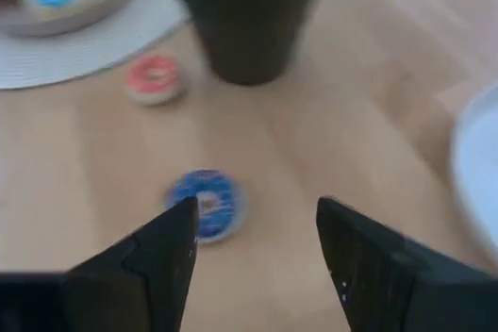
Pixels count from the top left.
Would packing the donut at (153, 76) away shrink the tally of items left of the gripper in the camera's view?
Yes
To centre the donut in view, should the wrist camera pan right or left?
Left
